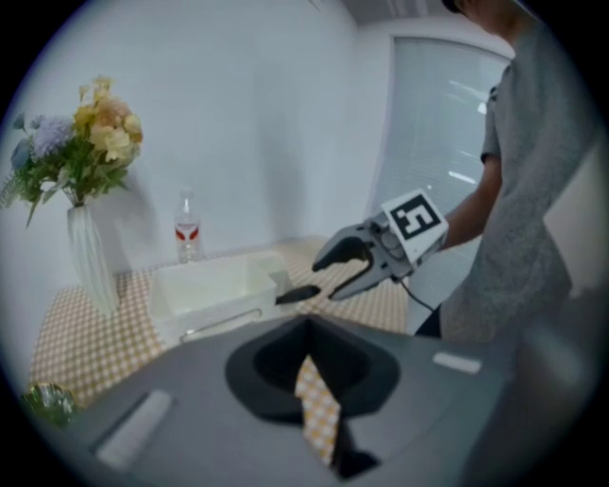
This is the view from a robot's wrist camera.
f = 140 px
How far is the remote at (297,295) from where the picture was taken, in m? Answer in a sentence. From the lens, the remote at (297,295) is about 0.238 metres away.
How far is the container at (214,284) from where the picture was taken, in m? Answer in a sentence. From the lens, the container at (214,284) is about 0.257 metres away.
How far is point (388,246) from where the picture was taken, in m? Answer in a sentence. From the lens, point (388,246) is about 0.181 metres away.
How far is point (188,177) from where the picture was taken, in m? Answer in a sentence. From the lens, point (188,177) is about 0.322 metres away.
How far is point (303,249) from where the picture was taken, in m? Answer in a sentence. From the lens, point (303,249) is about 0.664 metres away.
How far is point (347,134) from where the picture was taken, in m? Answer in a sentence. From the lens, point (347,134) is about 0.731 metres away.
